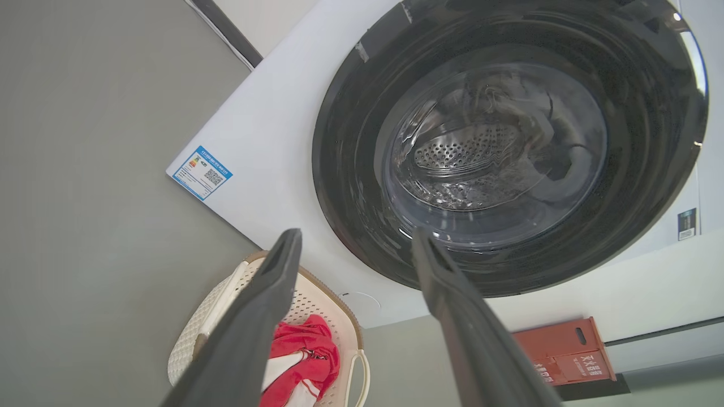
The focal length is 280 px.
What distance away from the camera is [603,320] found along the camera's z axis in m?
1.42

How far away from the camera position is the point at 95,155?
17.04 inches

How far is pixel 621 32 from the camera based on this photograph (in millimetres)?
248

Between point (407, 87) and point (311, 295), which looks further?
point (311, 295)

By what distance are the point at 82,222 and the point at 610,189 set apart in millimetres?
744

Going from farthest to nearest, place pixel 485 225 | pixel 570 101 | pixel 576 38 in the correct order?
1. pixel 485 225
2. pixel 570 101
3. pixel 576 38

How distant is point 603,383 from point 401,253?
187.1 centimetres

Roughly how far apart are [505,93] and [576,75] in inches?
2.96

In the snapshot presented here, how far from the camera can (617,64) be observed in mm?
270

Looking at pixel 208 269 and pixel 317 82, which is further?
pixel 208 269

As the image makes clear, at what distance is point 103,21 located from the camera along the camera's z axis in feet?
1.77

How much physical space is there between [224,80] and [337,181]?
22.26 inches

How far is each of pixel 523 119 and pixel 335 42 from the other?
10.50 inches

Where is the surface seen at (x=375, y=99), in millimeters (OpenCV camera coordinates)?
(19, -118, 340)

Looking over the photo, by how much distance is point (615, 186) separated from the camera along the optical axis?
0.35 m

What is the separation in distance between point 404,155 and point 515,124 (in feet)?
0.52

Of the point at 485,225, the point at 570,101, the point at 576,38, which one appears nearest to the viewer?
the point at 576,38

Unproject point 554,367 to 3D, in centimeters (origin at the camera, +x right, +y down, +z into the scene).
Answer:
(103.8, 92.8, 140.6)

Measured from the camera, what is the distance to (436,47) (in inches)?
11.64

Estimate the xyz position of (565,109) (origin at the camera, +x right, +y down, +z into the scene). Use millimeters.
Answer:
(255, -106, 332)

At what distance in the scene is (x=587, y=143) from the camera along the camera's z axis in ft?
1.14

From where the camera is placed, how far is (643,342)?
148.0 cm

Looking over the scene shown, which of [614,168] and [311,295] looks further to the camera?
[311,295]
